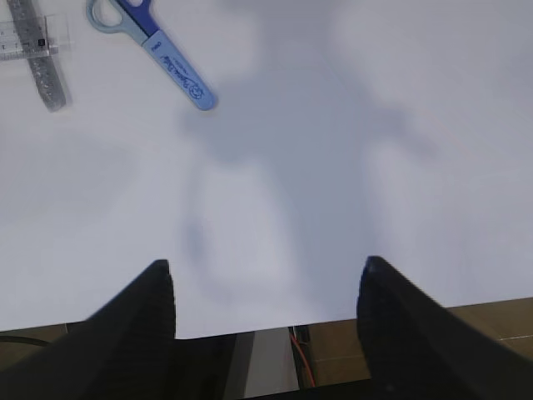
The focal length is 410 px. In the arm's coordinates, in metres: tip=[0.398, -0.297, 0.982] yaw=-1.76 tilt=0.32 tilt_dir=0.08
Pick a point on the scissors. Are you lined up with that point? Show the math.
Scissors: pixel (137, 22)
Going straight down, the gripper lands at: (281, 186)
Offset right in the image ≈ -0.108 m
Offset up in the image ≈ 0.123 m
Image right, in the arm's axes = (cos(yaw), sin(yaw)) = (cos(-1.76), sin(-1.76)) = (-0.188, -0.982)
Image up, in the arm's axes = (-sin(yaw), cos(yaw)) = (0.982, -0.188)
Move = offset right × image right + offset up × image up = -0.108 × (-0.188, -0.982) + 0.123 × (0.982, -0.188) = (0.141, 0.083) m
Target = tip + move = (0.398, -0.297) + (0.141, 0.083) = (0.539, -0.214) m
Length of the move = √(0.141² + 0.083²) = 0.164 m
Lined up (within 0.02 m)? 0.164 ≥ 0.02, so no
